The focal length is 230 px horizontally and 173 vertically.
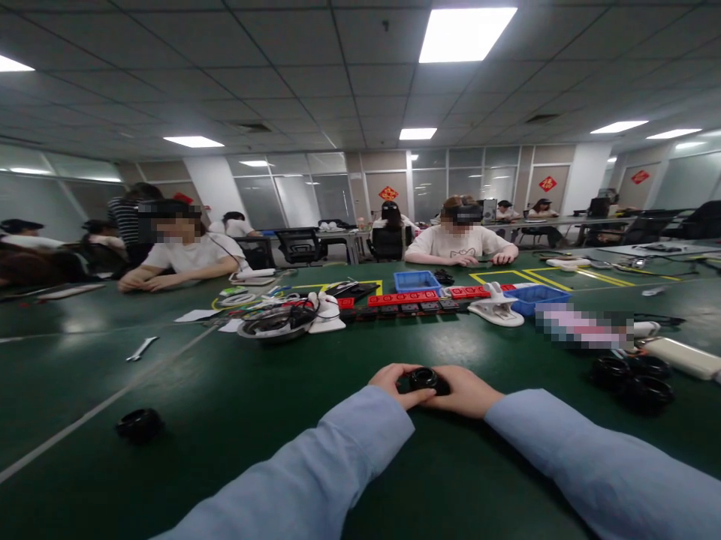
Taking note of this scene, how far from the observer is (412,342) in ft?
1.592

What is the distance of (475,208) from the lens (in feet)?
3.457

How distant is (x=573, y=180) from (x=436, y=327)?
706.8 cm

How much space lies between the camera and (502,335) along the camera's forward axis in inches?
18.10

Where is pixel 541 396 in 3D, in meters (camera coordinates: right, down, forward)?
(0.227, 0.213, 0.256)

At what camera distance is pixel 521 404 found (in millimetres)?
246

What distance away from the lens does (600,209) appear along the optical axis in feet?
9.772

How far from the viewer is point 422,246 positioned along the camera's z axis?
1197 millimetres

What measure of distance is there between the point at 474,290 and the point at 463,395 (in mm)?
405

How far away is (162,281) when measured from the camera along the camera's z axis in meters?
1.225

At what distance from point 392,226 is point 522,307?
77.13 inches

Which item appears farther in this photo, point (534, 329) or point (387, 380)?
point (534, 329)

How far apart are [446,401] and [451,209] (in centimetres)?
106.5

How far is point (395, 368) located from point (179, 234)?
1378mm

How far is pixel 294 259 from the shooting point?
3.015 metres

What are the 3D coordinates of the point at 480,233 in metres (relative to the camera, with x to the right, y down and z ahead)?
(0.644, -0.263, 1.181)

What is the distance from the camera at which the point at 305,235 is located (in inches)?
134.60

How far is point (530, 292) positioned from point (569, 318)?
19.5cm

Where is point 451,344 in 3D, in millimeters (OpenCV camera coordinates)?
(187, 206, 455)
